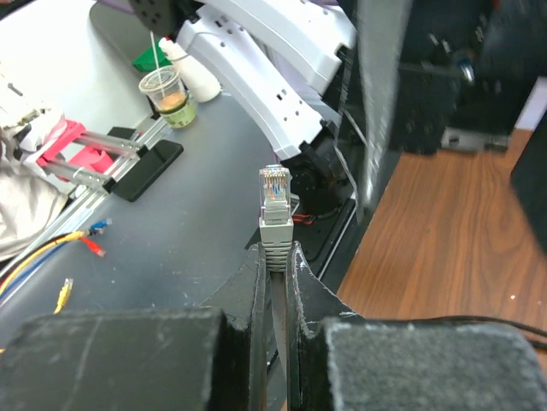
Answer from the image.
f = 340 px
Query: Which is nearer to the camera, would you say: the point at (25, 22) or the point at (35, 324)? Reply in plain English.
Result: Checking the point at (25, 22) against the point at (35, 324), the one with less depth is the point at (35, 324).
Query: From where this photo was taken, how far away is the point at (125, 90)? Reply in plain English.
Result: Seen from the camera, the point at (125, 90) lies at a depth of 2307 mm.
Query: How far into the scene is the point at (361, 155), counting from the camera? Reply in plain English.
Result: The point at (361, 155) is at a depth of 180 mm.
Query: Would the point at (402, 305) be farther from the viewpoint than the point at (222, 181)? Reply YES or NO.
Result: NO
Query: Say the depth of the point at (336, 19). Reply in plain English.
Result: The depth of the point at (336, 19) is 291 mm.
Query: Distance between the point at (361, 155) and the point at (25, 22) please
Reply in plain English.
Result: The distance separating the point at (361, 155) and the point at (25, 22) is roughly 2340 mm.
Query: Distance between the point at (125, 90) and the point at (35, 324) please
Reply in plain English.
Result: The point at (35, 324) lies at a distance from the point at (125, 90) of about 2642 mm.
